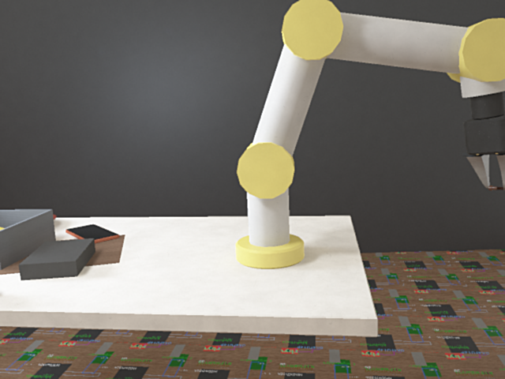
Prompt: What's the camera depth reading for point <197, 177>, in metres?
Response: 3.485 m

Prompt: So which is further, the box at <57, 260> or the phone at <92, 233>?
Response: the phone

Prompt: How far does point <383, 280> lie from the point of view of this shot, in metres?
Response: 3.003 m

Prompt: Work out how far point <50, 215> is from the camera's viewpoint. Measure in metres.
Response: 1.106 m

